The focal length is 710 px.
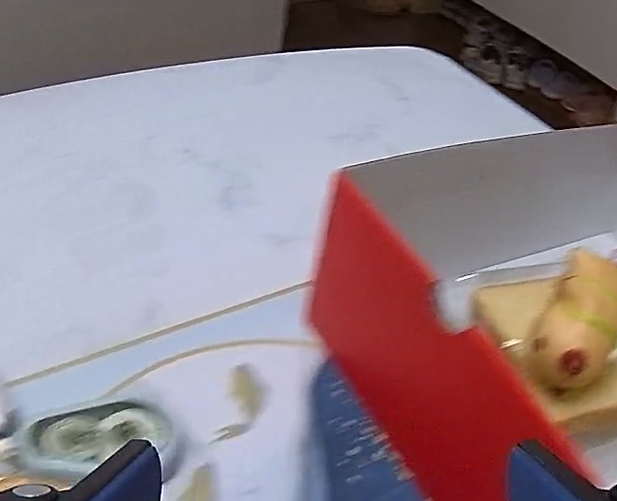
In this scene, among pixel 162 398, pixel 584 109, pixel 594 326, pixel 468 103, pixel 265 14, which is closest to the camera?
pixel 594 326

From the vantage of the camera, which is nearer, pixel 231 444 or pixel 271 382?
pixel 231 444

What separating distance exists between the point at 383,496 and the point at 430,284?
0.115 m

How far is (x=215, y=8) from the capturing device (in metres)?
1.388

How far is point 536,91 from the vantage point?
7.951 feet

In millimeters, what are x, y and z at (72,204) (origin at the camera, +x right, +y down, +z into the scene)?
(-163, -33, 474)

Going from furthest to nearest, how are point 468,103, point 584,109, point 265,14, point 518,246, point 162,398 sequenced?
point 584,109 > point 265,14 > point 468,103 > point 518,246 > point 162,398

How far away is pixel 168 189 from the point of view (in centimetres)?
50.0

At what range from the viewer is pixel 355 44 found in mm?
2515

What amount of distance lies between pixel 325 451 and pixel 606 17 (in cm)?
214.8

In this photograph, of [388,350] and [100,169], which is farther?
[100,169]

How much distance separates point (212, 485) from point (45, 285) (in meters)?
0.169

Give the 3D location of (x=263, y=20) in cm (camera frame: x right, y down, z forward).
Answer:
(-9.9, -49.5, 147.5)

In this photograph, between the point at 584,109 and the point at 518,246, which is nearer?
the point at 518,246

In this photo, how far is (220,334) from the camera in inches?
15.96

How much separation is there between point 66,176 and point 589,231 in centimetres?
39.2

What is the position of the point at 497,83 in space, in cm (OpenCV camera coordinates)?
(66.2, -59.2, 240.4)

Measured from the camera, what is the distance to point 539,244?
0.490 metres

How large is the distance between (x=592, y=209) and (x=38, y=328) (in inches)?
15.26

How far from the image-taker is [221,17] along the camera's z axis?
141.1cm

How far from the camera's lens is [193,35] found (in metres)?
1.396

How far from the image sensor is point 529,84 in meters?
2.436

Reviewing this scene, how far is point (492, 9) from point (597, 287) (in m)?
2.396
